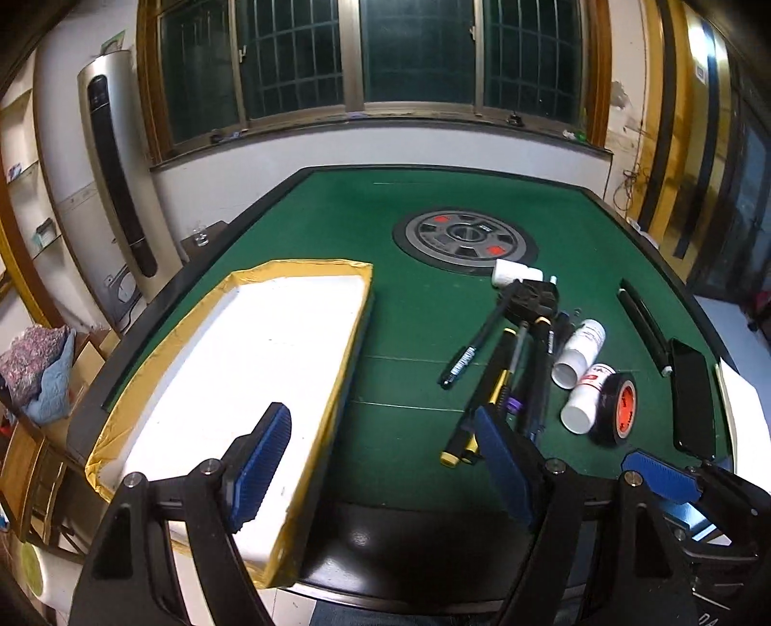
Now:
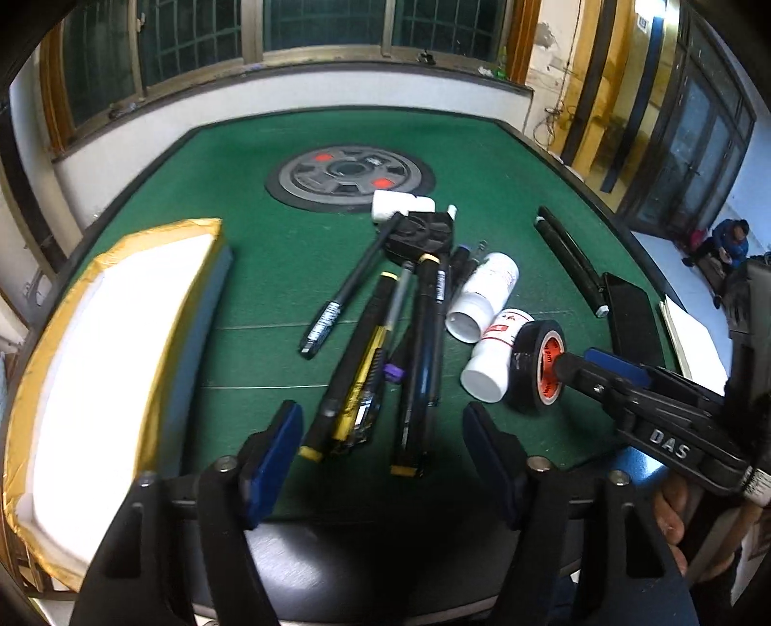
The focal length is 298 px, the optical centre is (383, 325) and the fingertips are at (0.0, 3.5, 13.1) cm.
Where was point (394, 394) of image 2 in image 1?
[512, 421]
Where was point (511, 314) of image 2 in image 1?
[600, 367]
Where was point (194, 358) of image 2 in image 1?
[350, 377]
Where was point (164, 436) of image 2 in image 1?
[333, 431]
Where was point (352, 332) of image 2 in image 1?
[483, 372]
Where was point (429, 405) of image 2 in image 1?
[538, 431]
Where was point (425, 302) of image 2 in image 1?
[541, 354]
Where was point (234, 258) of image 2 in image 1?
[376, 299]
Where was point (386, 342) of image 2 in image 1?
[509, 381]
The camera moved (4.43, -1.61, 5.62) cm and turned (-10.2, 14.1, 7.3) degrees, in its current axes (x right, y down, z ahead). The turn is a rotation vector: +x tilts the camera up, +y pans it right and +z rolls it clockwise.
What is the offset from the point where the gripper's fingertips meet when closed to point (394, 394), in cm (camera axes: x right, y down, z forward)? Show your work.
Same point in image 1: (512, 421)
Lens distortion: too large to triangulate
Depth by eye ≈ 18.0 cm
Right of the camera = (x − centre x) × depth / focal length = (394 − 383) × 18.0 / 298 = 0.7 cm
Down from the camera = (y − centre y) × depth / focal length = (394 − 325) × 18.0 / 298 = 4.2 cm
From the fingertips = (right, down, depth) − fingertips = (0.7, 4.2, 18.0) − (0.0, 3.5, 13.1) = (0.7, 0.7, 4.9) cm
If I closed now, would that point be between the fingertips? no
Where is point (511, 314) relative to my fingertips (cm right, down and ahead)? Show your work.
Same point in image 1: (600, 367)
Lens distortion: too large to triangulate
Depth by eye ≈ 18.0 cm
Right of the camera ≈ 8.4 cm
Down from the camera ≈ -0.7 cm
From the fingertips = (right, down, depth) − fingertips = (8.4, -0.7, 18.0) − (0.0, 3.5, 13.1) = (8.4, -4.2, 4.9) cm
If I closed now, would that point be between the fingertips? no
